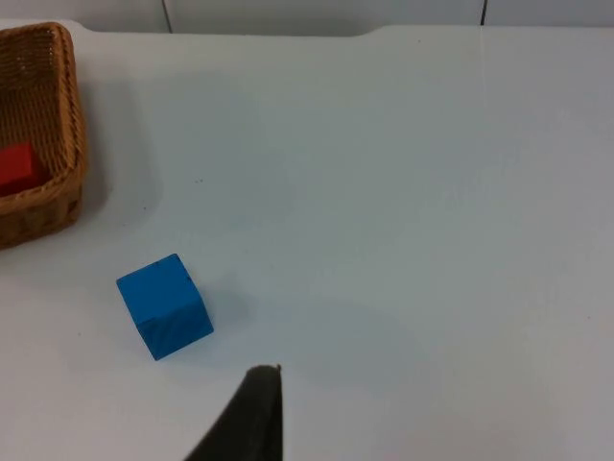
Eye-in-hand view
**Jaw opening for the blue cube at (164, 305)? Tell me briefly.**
About 4.8 cm across.

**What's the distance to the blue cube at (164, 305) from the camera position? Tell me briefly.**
41.6 cm.

